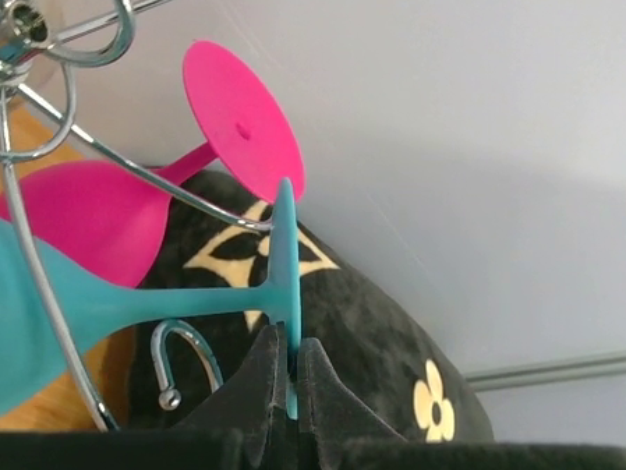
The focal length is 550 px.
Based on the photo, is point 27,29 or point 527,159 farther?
point 527,159

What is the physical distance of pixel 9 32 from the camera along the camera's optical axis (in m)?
0.13

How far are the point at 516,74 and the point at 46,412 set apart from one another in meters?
0.50

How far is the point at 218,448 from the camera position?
0.113ft

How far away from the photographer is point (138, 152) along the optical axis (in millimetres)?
575

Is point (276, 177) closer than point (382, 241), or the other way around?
point (276, 177)

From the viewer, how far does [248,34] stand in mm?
459

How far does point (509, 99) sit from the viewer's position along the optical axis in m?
0.50

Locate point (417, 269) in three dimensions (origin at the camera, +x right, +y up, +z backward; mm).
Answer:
(138, -47, -728)

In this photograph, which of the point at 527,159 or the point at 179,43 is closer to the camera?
the point at 179,43

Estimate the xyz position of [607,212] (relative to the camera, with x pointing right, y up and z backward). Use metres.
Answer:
(0.323, 0.024, -0.609)

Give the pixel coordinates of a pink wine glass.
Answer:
(120, 223)

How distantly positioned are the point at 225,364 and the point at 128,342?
5.93 inches

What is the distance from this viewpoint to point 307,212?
25.34 inches

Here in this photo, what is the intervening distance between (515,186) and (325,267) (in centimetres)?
22.0

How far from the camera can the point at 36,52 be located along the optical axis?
13.8cm

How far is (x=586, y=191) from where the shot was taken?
584 millimetres

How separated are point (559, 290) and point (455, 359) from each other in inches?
10.50
